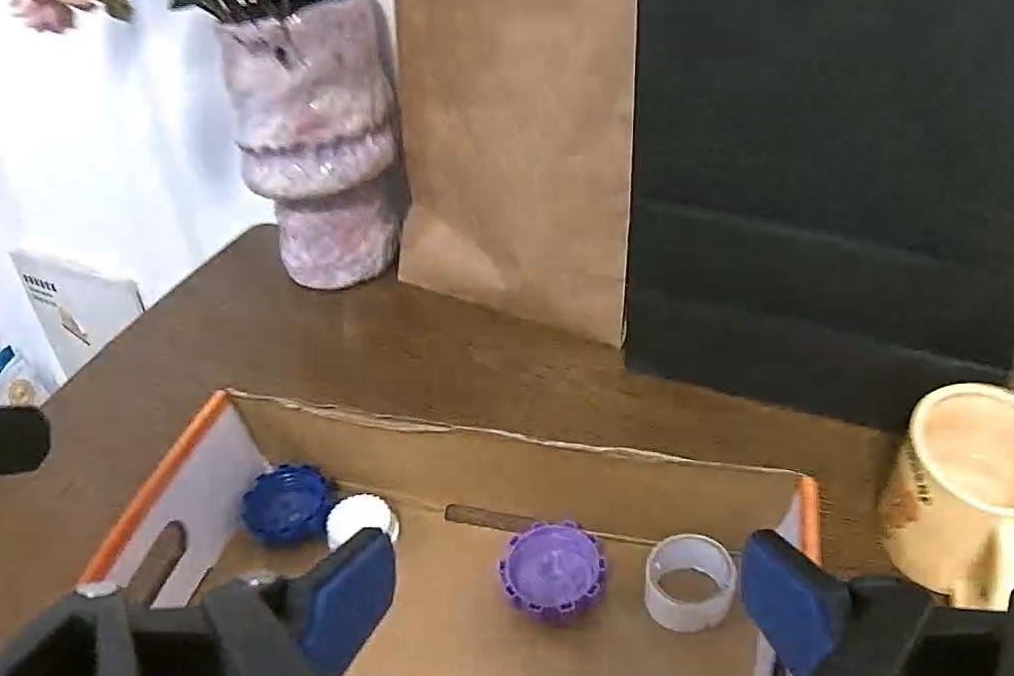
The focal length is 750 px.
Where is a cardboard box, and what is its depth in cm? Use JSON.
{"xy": [530, 446], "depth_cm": 37.6}
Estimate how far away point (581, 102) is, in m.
0.464
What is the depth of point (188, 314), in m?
0.592
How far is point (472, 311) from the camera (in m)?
0.577
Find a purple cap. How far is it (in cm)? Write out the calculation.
Location: (555, 572)
Edges: (506, 596), (602, 548)
Span in pixels = √((602 - 506)² + (596 - 548)²) = 107 px
Physical span ≈ 5.4 cm
Distance from the camera = focal length × physical span / span in pixels = 750 × 5.4 / 107 = 37.9 cm
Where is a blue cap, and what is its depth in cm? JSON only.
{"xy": [285, 506], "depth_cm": 40.1}
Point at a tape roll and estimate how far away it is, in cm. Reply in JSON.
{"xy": [690, 582], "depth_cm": 37.3}
